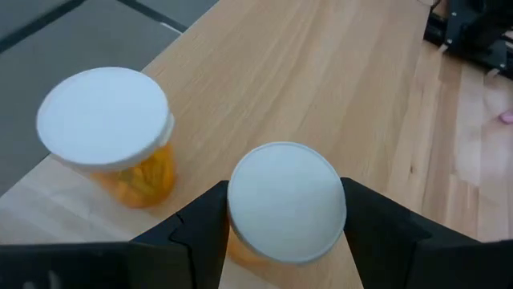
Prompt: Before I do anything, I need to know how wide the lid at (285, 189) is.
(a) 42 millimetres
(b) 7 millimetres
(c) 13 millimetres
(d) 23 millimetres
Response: (a) 42 millimetres

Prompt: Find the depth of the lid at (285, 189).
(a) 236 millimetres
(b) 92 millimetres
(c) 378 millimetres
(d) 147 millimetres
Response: (b) 92 millimetres

